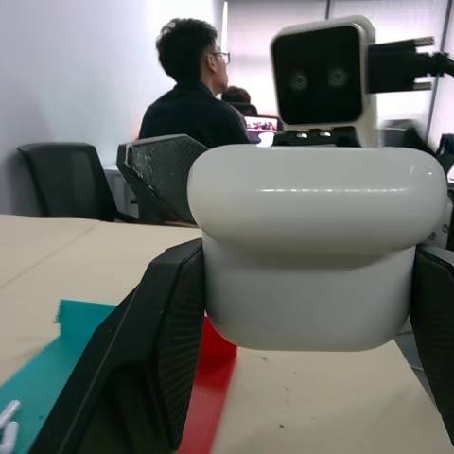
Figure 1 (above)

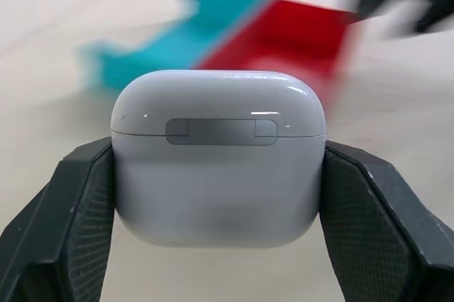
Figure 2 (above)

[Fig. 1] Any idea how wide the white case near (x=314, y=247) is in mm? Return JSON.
{"estimate_mm": 49}
